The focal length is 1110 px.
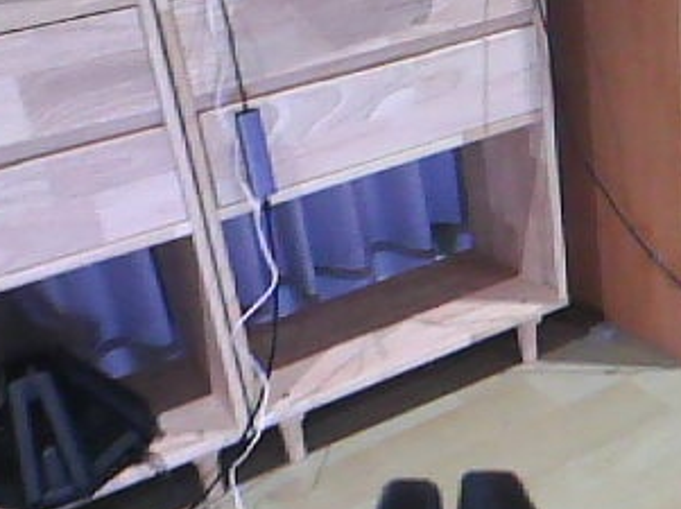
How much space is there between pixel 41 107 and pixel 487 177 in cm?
86.3

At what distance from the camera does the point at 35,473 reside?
157.6 centimetres

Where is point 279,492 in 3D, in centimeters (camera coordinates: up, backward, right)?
(-36.7, -173.7, -9.3)

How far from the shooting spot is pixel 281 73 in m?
1.54

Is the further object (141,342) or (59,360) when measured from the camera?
(141,342)

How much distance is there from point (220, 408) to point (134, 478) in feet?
0.59

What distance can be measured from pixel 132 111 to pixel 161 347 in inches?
24.48

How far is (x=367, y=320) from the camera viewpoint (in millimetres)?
1960

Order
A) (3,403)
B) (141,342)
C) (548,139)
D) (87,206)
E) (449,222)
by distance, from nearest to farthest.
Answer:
(87,206) → (3,403) → (548,139) → (141,342) → (449,222)

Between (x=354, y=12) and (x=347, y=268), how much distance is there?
0.70 m

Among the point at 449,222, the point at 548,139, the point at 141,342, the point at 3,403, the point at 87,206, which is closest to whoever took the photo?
the point at 87,206

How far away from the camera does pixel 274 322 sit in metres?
1.93

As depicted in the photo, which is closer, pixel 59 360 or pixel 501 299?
pixel 59 360

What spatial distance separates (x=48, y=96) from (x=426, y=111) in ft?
1.76

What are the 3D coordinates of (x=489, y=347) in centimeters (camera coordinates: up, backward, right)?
(-17.1, -204.0, 27.4)

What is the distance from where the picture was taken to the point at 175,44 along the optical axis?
4.822ft

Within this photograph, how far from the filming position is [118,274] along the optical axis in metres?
1.92

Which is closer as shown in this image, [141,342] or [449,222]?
[141,342]

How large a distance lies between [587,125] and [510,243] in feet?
0.86

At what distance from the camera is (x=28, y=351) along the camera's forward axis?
1.68 m

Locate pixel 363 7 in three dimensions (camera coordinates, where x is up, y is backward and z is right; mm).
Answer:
(342, -1566, 32)

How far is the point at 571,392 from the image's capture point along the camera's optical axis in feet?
6.08

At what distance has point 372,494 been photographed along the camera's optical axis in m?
1.69
